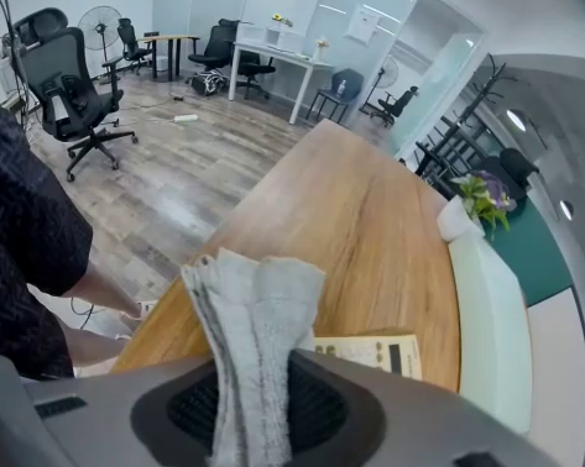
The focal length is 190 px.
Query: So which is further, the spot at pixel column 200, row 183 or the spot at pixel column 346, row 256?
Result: spot at pixel column 200, row 183
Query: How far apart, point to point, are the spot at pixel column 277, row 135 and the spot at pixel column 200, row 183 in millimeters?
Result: 1004
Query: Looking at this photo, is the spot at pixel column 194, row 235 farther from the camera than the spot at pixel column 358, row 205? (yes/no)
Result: Yes.
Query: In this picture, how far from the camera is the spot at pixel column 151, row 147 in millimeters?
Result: 1144
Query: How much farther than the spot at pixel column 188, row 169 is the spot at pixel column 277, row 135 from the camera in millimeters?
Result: 609
